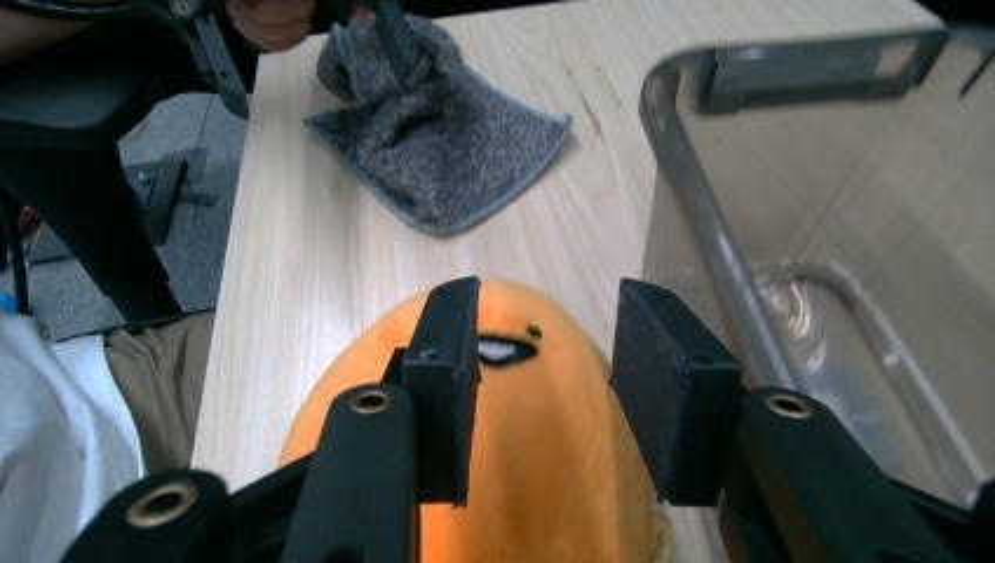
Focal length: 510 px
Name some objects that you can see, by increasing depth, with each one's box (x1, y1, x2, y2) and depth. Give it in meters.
1. orange plush toy: [282, 282, 669, 563], 0.144 m
2. clear plastic container: [641, 30, 995, 507], 0.271 m
3. black chair: [0, 19, 211, 321], 0.331 m

